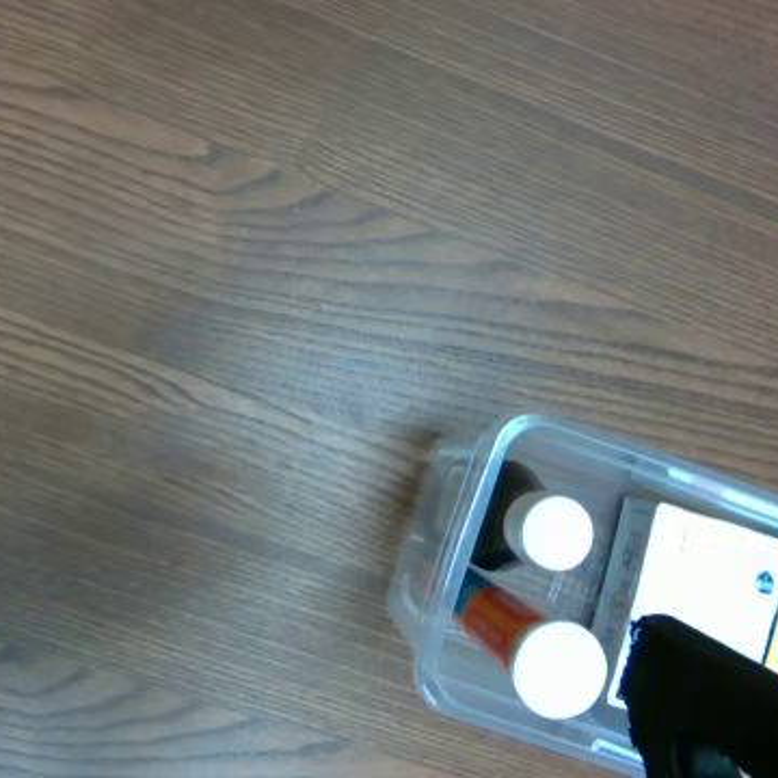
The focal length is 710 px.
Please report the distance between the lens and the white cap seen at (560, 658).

25.0 centimetres

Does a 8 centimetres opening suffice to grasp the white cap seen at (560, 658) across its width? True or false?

true

